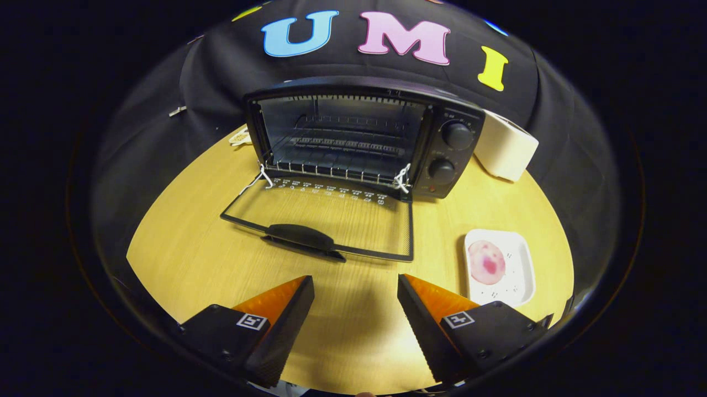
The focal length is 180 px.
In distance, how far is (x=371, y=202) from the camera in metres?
0.30

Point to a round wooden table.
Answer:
(182,259)

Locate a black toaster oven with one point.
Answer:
(362,135)

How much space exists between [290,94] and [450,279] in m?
0.35

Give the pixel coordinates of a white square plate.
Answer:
(522, 278)

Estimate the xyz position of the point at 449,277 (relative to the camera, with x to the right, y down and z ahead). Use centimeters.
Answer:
(12.5, 11.2, 20.7)

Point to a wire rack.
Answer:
(337,146)

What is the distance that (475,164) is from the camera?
16.25 inches

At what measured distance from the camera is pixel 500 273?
198 millimetres

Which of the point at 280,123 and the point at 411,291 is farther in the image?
the point at 280,123

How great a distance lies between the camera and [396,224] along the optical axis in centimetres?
27.3

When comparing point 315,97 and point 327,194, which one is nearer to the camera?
point 315,97

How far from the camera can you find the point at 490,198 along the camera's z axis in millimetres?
317

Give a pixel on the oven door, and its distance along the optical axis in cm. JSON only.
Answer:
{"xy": [326, 217], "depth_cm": 27.7}

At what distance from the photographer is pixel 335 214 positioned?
0.28 meters

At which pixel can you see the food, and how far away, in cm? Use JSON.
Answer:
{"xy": [486, 262], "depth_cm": 21.4}

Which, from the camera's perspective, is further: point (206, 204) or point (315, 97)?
point (206, 204)

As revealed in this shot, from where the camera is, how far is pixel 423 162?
23.8 cm

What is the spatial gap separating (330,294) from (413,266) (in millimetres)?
116

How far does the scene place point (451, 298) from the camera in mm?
93

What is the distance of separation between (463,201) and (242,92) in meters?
0.94

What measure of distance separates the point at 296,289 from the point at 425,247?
191mm

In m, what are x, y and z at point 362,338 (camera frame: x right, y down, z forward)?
(0.005, 0.175, 0.153)
